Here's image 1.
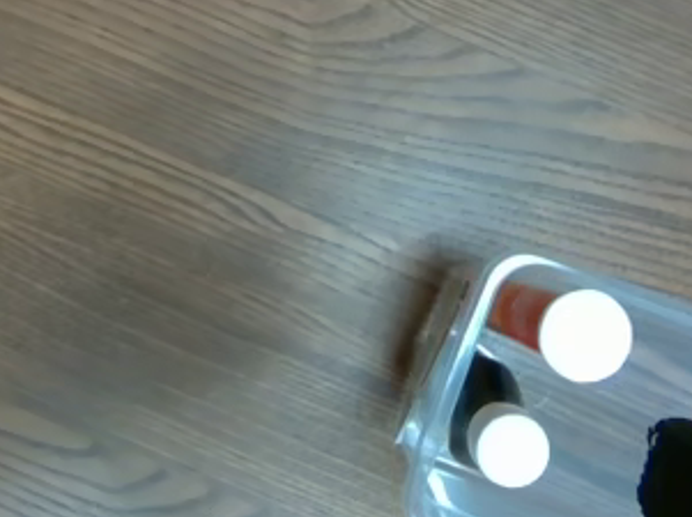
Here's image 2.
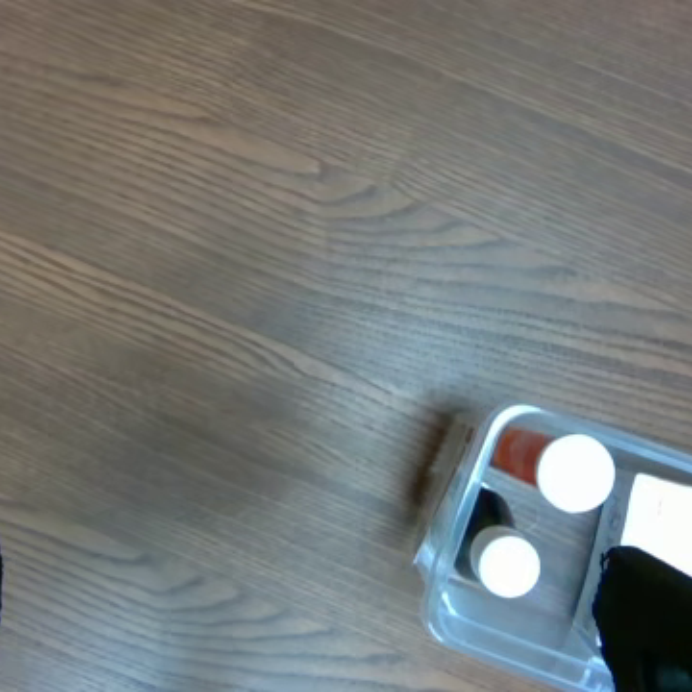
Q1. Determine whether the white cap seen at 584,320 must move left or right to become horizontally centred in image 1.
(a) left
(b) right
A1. (a)

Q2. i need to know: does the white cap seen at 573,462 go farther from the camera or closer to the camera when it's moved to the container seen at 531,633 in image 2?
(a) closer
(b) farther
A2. (b)

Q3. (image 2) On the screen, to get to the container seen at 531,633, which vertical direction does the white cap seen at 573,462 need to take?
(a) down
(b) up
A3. (a)

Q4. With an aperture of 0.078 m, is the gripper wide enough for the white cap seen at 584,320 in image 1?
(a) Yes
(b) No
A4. (a)

